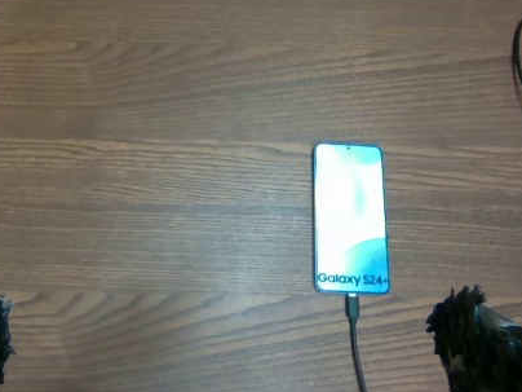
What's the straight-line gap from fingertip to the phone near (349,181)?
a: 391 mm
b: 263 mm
a: 391 mm
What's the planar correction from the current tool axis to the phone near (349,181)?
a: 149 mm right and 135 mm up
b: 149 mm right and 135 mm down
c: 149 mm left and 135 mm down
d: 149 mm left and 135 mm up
b: 149 mm right and 135 mm down
